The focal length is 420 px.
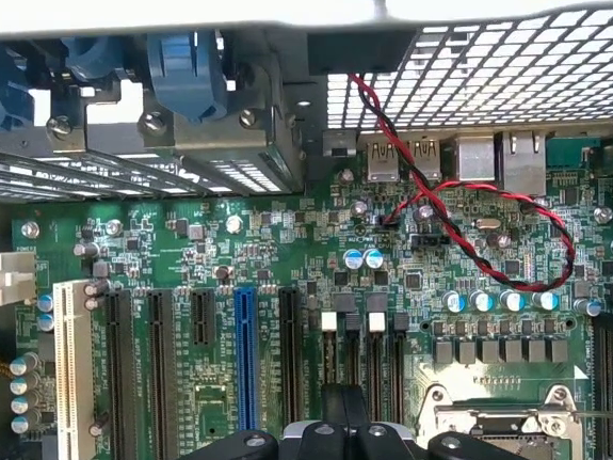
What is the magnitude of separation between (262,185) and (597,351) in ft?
0.560

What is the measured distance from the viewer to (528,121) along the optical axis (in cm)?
15.6

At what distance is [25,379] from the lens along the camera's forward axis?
196mm

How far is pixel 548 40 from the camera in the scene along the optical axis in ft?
0.290

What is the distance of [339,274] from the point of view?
0.198 metres

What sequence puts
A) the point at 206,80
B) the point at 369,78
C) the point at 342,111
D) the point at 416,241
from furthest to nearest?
the point at 416,241
the point at 342,111
the point at 369,78
the point at 206,80

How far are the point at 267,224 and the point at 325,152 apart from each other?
0.048 m

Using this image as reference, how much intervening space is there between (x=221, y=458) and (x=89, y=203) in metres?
0.160

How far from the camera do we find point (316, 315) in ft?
0.651

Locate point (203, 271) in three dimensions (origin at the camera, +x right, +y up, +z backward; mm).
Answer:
(-50, -20, -201)

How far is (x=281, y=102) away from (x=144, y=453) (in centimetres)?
18.6

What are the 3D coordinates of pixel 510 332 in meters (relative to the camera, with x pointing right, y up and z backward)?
(0.095, -0.048, -0.194)

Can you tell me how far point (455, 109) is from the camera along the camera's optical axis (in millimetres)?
139

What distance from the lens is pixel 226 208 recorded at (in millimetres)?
201

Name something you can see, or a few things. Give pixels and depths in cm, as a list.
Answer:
- motherboard [288,244]: 20.0 cm

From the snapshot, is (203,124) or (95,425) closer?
(203,124)

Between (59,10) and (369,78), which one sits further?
(369,78)

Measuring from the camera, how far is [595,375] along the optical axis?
19.1cm
